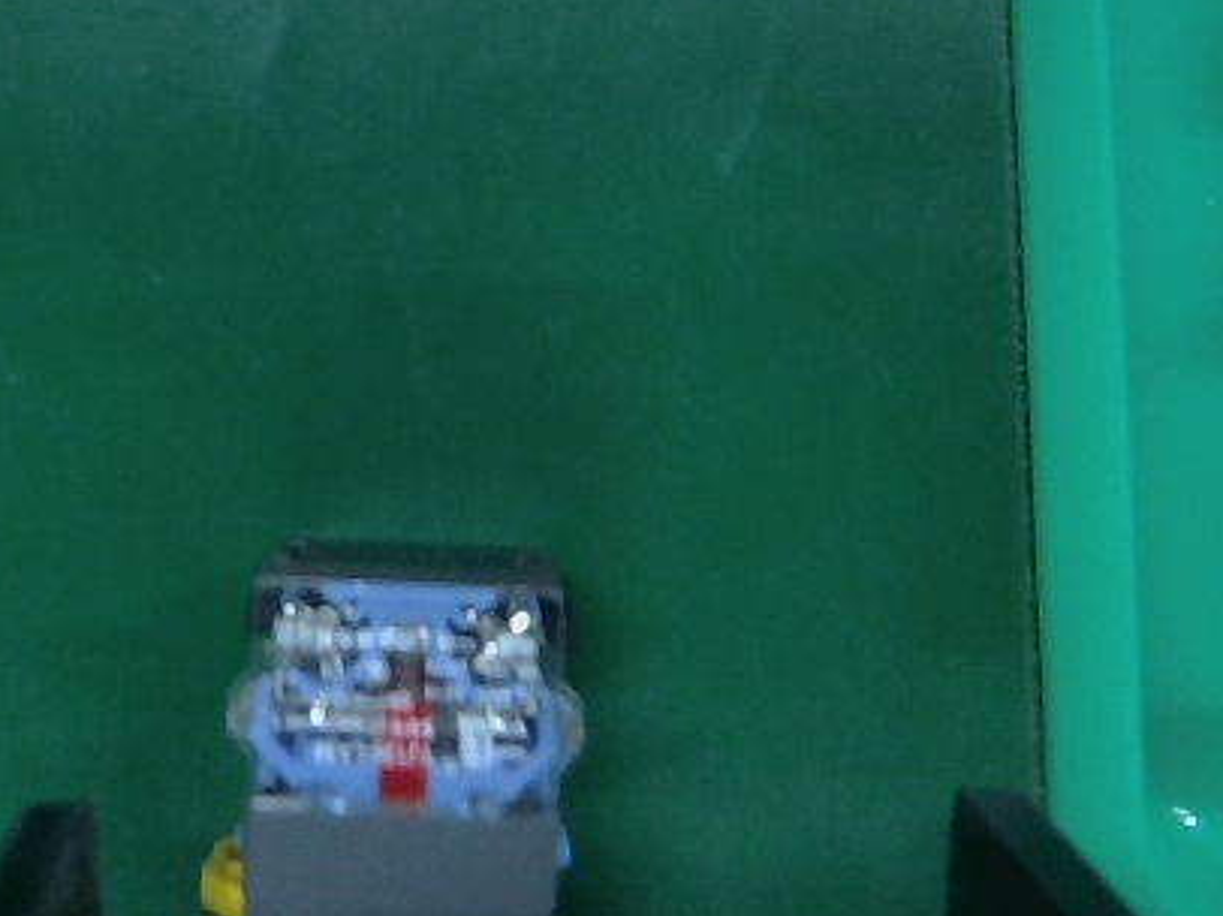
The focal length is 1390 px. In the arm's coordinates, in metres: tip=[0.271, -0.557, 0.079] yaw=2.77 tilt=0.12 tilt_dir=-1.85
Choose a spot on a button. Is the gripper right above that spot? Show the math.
Button: at (393, 763)
Going straight down, the gripper lands at: (518, 839)
Gap right in the image ≈ -0.014 m
Gap up in the image ≈ 0.014 m
Image right, in the arm's axes = (cos(yaw), sin(yaw)) = (cos(2.77), sin(2.77)) = (-0.932, 0.363)
Image up, in the arm's axes = (-sin(yaw), cos(yaw)) = (-0.363, -0.932)
Move = gap right × image right + gap up × image up = -0.014 × (-0.932, 0.363) + 0.014 × (-0.363, -0.932) = (0.008, -0.018) m
New position = tip + move = (0.271, -0.557) + (0.008, -0.018) = (0.279, -0.575) m
Length of the move = √(0.008² + (-0.018)²) = 0.01970 m
Lined up (within 0.02 m)? 0.01970 < 0.02, so yes
